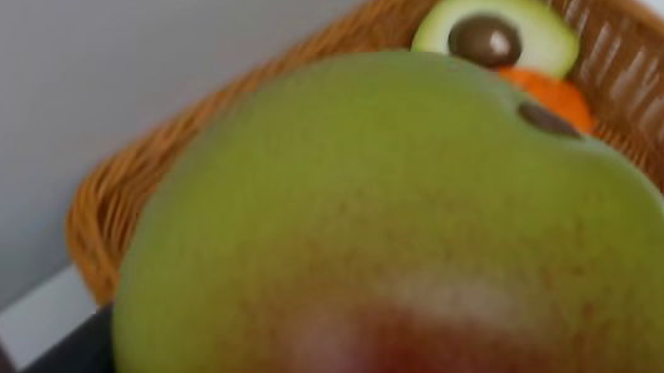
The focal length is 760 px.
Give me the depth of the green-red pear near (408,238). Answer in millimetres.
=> 76
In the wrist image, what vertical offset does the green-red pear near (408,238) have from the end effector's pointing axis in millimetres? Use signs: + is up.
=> 35
